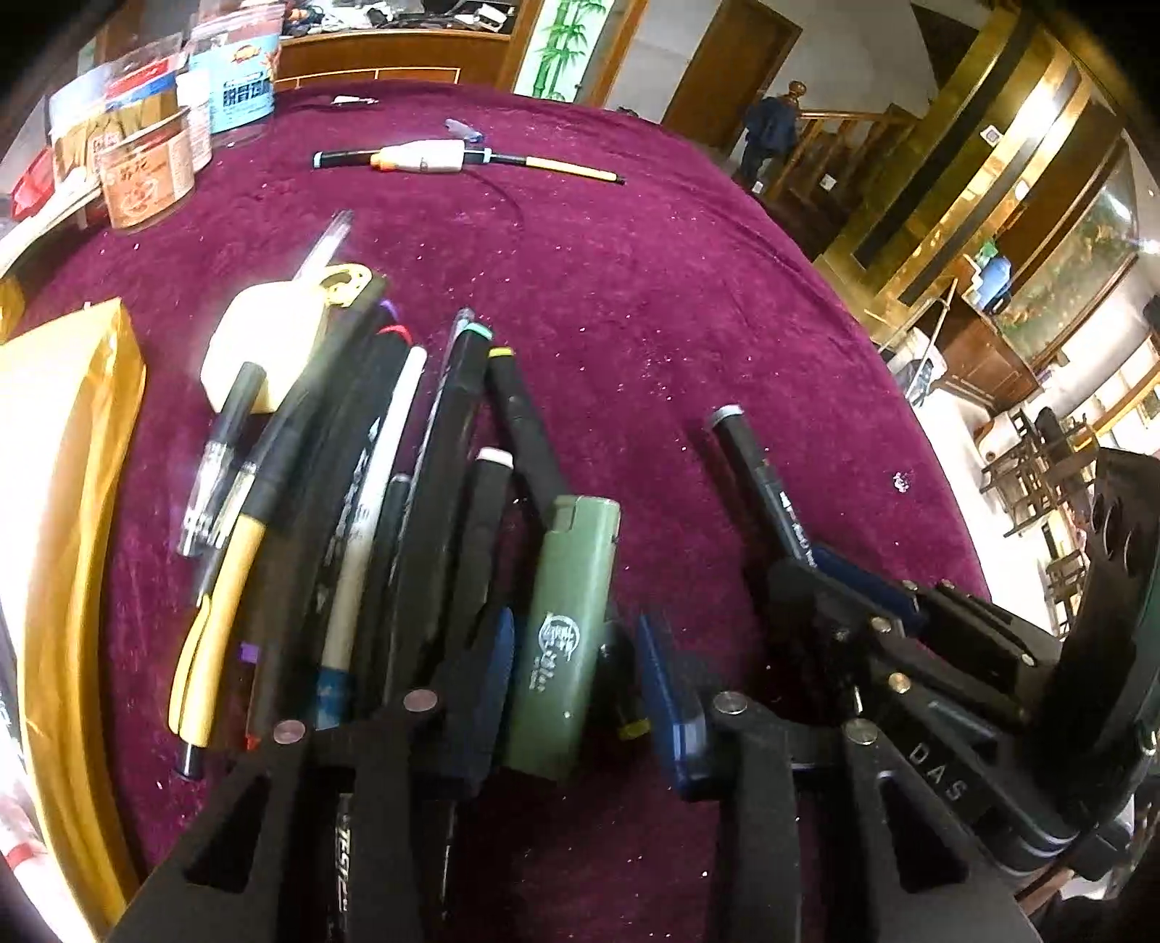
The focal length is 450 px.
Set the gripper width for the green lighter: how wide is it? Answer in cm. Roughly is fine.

2 cm.

